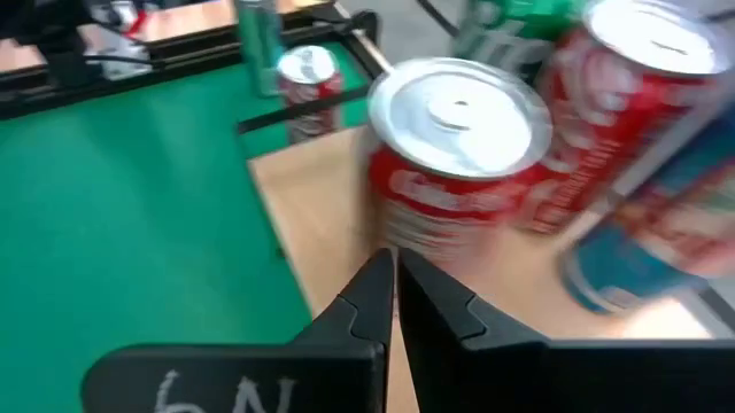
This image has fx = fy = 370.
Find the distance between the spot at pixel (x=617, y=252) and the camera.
I'd say 17.6cm.

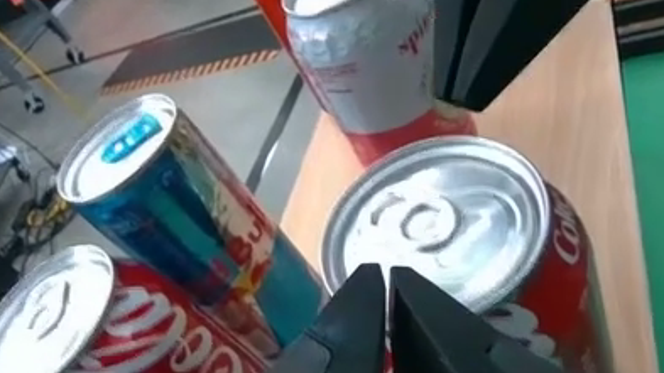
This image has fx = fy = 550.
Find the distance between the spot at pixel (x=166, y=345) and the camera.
I'd say 16.6cm.

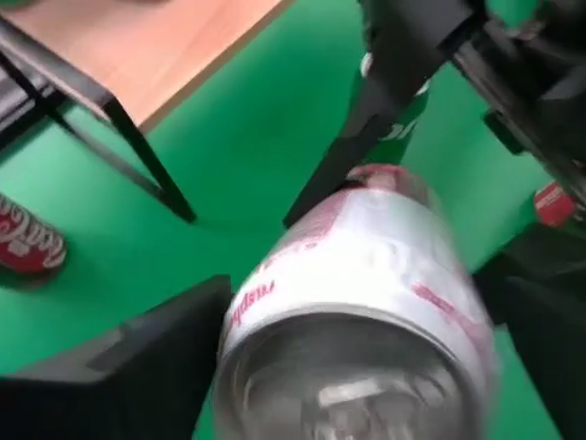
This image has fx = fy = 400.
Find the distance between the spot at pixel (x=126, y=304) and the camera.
I'd say 37.0cm.

